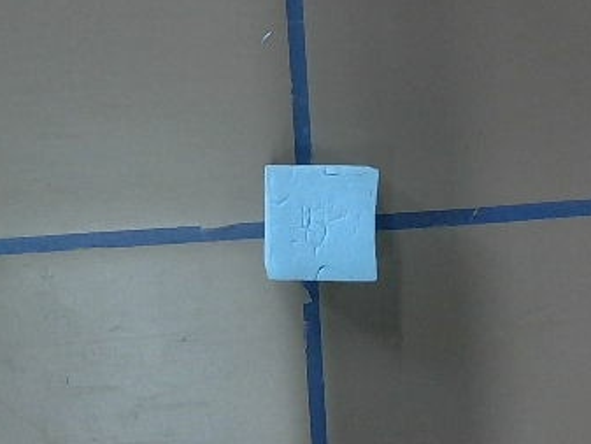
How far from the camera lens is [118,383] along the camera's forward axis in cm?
49.3

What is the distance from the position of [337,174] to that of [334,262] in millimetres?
46

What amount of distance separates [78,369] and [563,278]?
298 mm

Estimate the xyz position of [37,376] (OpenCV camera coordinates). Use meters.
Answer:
(-0.157, 0.094, 0.491)

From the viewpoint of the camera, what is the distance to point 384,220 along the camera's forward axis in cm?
48.8

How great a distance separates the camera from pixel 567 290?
0.496m

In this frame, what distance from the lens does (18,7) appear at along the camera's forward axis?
0.466 meters

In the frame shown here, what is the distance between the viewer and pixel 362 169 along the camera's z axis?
424mm

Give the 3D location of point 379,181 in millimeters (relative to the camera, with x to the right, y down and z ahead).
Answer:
(50, -24, 485)

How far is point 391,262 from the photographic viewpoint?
0.491m

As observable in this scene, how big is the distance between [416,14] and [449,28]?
21mm

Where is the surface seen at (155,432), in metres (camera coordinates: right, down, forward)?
(-0.086, 0.129, 0.497)

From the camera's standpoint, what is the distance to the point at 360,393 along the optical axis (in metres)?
0.499

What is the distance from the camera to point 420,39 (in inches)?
18.76

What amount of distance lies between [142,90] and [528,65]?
227mm

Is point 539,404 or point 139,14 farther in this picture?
point 539,404

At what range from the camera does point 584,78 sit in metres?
0.482

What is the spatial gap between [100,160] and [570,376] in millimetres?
312

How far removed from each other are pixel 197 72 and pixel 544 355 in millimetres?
269
